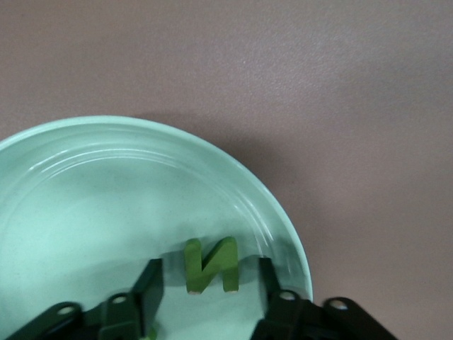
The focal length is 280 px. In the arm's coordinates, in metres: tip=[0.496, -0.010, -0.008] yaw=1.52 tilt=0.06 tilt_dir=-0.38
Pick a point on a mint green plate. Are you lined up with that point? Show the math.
Mint green plate: pixel (104, 194)
Spot straight below the gripper: (210, 270)
Gap right in the picture ≈ -0.057 m
Gap up in the picture ≈ 0.049 m
Picture right, in the arm's axes = (cos(yaw), sin(yaw)) = (cos(1.52), sin(1.52)) = (0.051, 0.999)
Picture up, in the arm's axes = (-sin(yaw), cos(yaw)) = (-0.999, 0.051)
Move = gap right × picture right + gap up × picture up = -0.057 × (0.051, 0.999) + 0.049 × (-0.999, 0.051) = (-0.052, -0.054) m
New position = tip + move = (0.496, -0.010) + (-0.052, -0.054) = (0.444, -0.064) m
Length of the move = √((-0.052)² + (-0.054)²) = 0.075 m
Lined up (within 0.02 m)? 0.075 ≥ 0.02, so no
